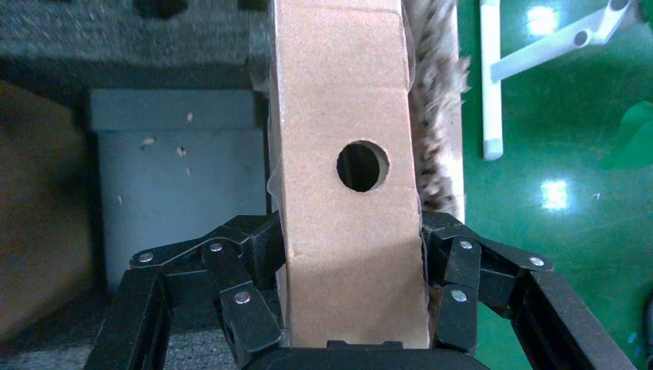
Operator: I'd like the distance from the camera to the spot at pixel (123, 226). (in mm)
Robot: 333 mm, roughly.
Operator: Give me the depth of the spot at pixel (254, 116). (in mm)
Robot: It's roughly 350 mm from the lens.
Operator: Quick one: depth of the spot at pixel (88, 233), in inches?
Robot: Around 12.8 in.
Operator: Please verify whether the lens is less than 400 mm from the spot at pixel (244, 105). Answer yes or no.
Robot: Yes
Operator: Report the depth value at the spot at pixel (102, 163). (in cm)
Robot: It's roughly 32.6 cm from the lens.
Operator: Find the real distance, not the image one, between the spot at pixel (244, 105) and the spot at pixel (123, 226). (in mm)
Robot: That's roughly 171 mm.
